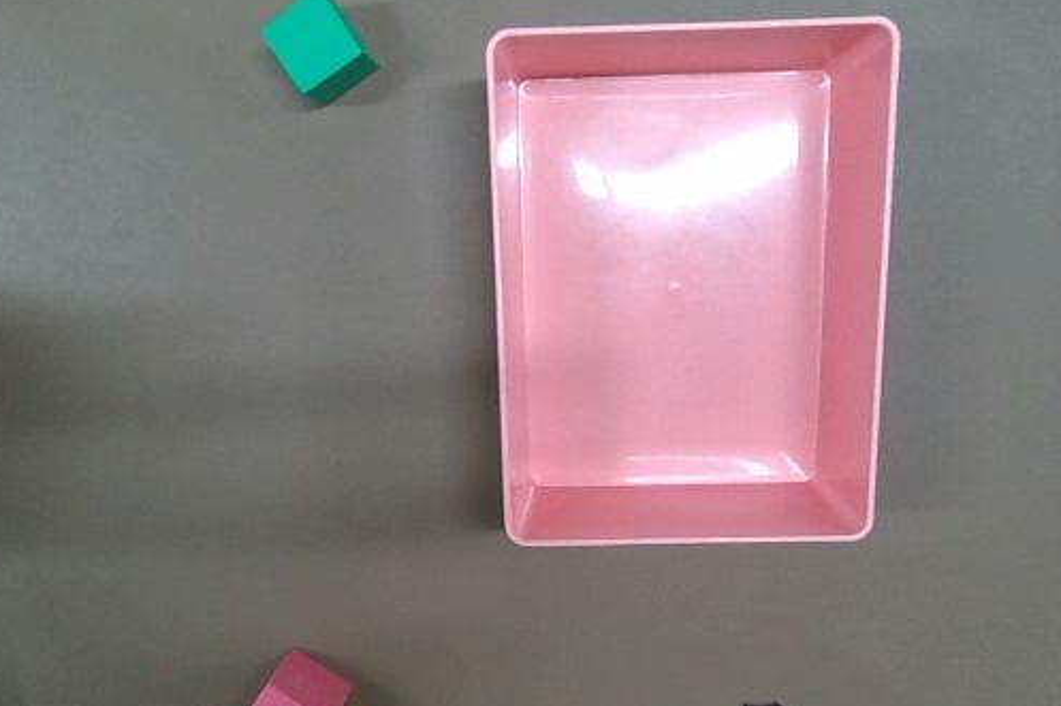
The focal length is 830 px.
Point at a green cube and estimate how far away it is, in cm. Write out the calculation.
Location: (308, 39)
Opposite edges: (286, 71), (351, 26)
Apparent size = √((351 − 286)² + (71 − 26)²) = 79 px
Physical size ≈ 5.1 cm
Distance = focal length × physical size ÷ apparent size = 830 × 5.1 ÷ 79 = 53.6 cm
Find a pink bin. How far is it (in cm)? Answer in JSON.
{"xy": [692, 173], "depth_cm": 58.6}
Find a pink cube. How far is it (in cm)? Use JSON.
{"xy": [299, 702], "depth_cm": 63.2}
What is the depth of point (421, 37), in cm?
57.2
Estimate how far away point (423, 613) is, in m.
0.670
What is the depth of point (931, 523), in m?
0.639
